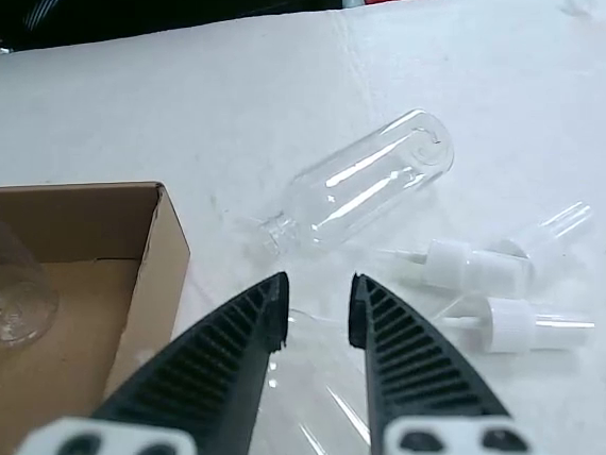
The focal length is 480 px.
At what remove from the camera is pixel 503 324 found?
24.3 centimetres

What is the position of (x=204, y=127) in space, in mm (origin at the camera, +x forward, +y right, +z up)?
(400, -82, 84)

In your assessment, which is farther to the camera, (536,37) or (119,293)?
(536,37)

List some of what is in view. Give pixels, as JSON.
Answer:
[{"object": "clear bottle", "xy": [321, 403]}]

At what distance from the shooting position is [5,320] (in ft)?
0.98

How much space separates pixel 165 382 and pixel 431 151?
0.30 m

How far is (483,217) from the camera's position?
1.024 ft

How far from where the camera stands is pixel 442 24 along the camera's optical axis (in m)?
0.47

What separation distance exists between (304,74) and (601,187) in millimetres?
252

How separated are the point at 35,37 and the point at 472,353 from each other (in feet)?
1.96

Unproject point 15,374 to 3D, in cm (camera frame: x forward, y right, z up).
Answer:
(28.2, -16.7, -8.5)

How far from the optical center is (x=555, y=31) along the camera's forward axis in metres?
0.45

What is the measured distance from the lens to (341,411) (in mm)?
251

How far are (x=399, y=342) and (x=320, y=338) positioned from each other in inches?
6.83

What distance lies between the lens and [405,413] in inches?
3.49

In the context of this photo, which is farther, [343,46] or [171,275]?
[343,46]

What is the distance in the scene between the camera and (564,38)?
43.6 cm

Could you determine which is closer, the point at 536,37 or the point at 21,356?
the point at 21,356
